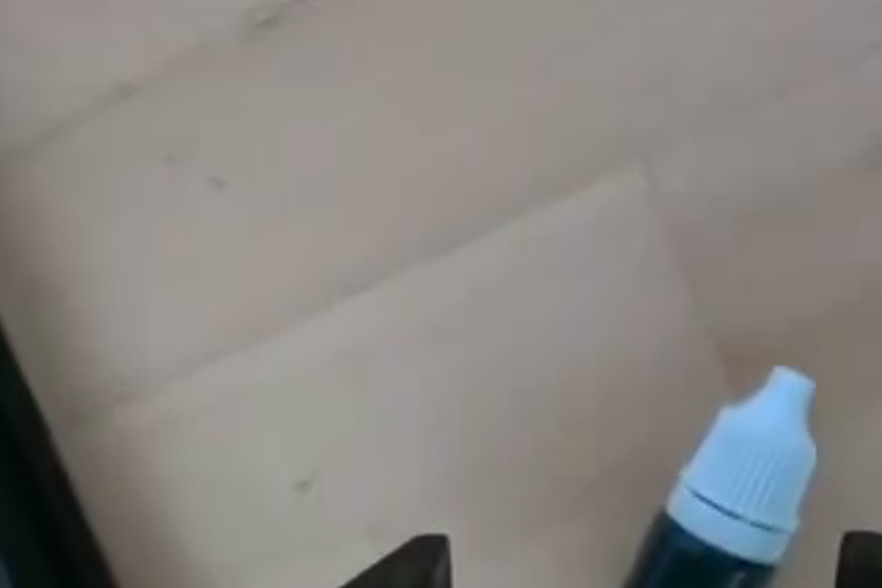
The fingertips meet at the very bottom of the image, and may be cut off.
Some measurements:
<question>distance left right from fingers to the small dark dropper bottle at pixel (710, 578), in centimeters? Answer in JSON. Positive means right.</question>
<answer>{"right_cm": 1.3}</answer>
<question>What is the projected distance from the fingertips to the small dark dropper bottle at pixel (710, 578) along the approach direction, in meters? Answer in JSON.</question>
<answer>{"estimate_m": 0.024}</answer>
